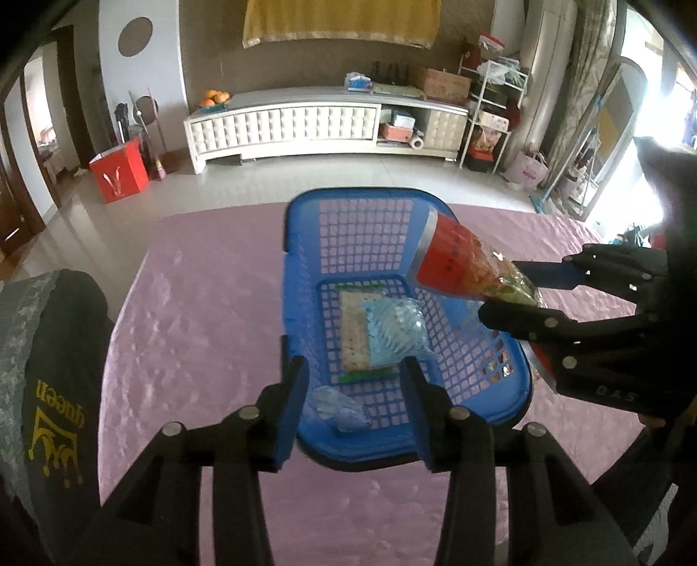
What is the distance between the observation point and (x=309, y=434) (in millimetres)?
139

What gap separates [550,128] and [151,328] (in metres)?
2.329

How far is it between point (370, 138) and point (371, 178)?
299 mm

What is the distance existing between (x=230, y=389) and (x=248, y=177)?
53.44 inches

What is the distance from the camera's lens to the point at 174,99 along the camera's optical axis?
110.7 cm

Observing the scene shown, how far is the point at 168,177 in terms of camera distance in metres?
1.330

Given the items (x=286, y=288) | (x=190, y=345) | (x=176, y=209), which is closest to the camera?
(x=286, y=288)

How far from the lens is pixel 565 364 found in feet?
0.269

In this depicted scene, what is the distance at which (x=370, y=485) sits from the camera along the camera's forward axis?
211 mm

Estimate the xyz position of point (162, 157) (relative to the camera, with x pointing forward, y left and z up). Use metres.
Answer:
(1.353, 1.341, 0.949)

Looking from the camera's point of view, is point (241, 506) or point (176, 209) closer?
point (241, 506)

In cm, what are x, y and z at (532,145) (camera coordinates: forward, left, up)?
(135.8, -127.4, 103.3)

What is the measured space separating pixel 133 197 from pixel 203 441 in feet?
6.299

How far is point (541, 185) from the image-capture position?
59.10 inches

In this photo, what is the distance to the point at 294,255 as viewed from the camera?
218 millimetres

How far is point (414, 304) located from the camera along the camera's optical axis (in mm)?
292

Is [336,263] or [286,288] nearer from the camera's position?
[286,288]
